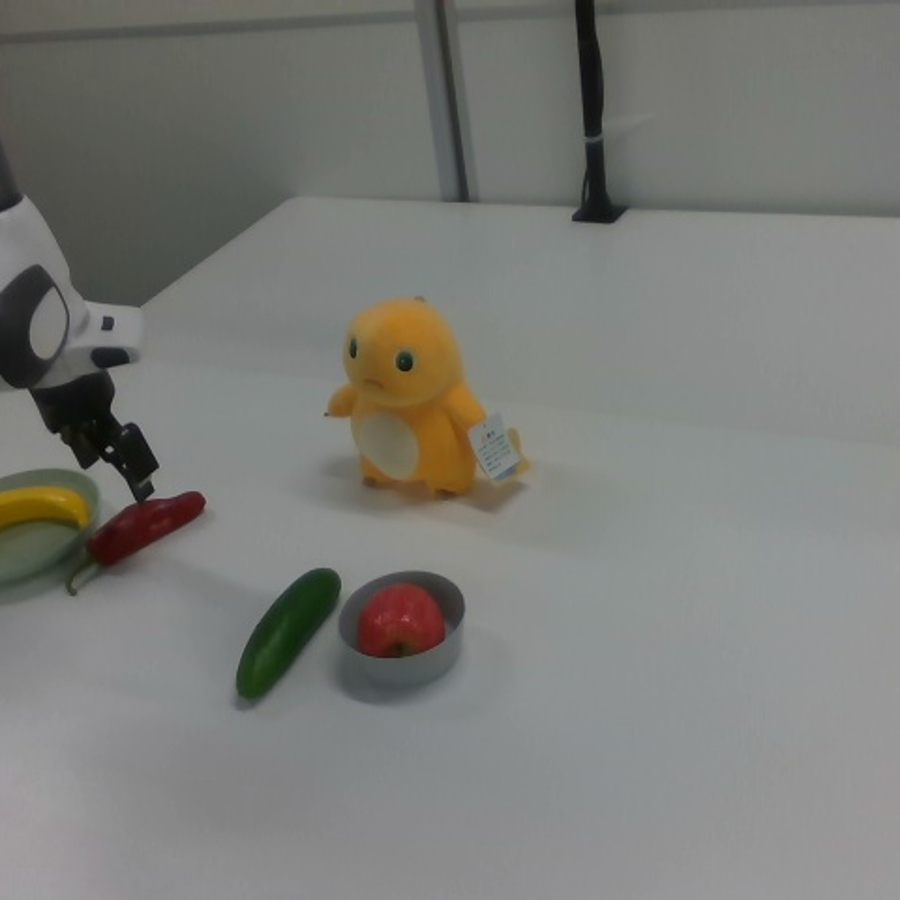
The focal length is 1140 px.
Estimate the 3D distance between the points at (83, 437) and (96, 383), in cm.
6.8
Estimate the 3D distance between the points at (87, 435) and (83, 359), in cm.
10.8
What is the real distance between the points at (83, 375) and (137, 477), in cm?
11.5
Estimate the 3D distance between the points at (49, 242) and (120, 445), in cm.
20.9
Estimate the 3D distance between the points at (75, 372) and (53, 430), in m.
0.169
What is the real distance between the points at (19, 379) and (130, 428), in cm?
17.8
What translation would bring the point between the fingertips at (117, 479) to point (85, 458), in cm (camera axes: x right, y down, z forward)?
-3.8, -2.2, 1.2
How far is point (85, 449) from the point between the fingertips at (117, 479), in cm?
4.9
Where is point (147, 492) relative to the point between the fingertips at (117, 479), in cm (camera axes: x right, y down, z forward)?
4.1, 1.3, -3.6
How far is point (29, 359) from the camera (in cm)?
93.9
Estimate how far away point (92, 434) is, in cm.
113.2
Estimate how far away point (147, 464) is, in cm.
114.1
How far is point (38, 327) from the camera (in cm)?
94.6
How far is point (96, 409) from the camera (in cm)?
110.6
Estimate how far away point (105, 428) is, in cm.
112.0
